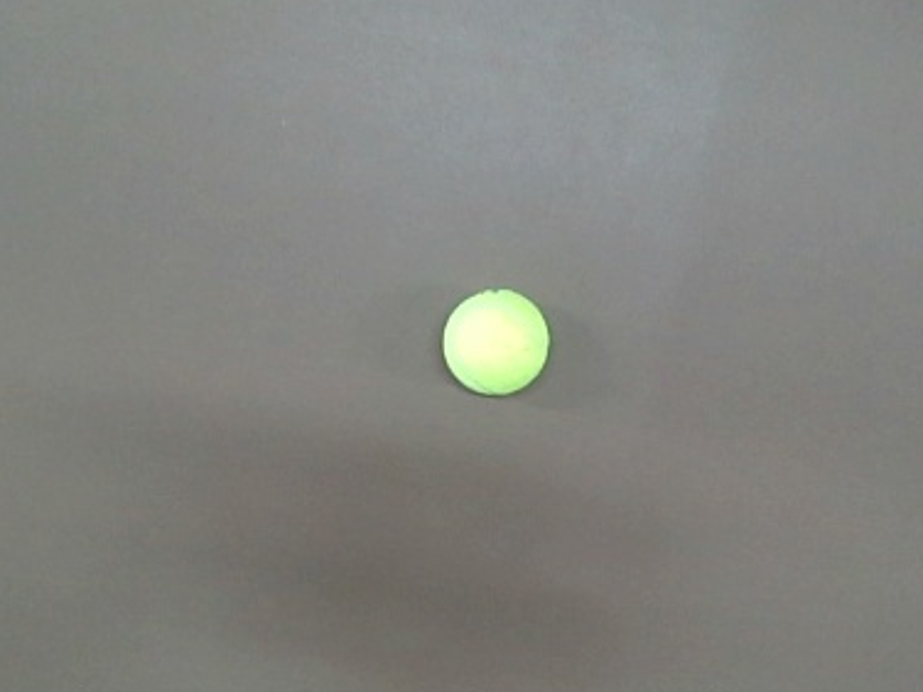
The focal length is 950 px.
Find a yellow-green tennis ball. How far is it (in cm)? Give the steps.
Position in the image: (494, 337)
Edges: (443, 342), (548, 342)
Apparent span = 548 − 443 = 105 px
True span ≈ 6.5 cm
Distance from the camera = focal length × true span ÷ apparent span = 950 × 6.5 ÷ 105 = 58.8 cm
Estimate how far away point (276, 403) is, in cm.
63.6
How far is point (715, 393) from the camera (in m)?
0.63
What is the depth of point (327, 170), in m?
0.61
